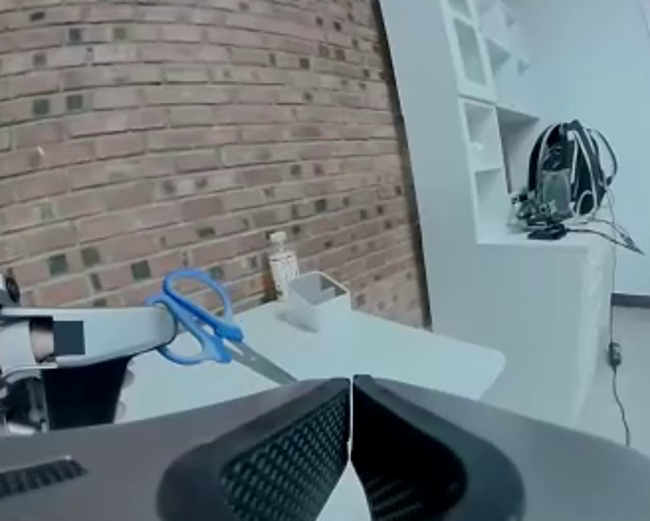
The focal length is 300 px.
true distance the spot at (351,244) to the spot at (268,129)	456 mm.
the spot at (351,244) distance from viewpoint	1007 mm.
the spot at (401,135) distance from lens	1115 mm.
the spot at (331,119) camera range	920 mm.
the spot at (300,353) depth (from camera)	522 mm.
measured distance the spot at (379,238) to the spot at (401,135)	439 mm.
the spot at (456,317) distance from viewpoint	1085 mm.
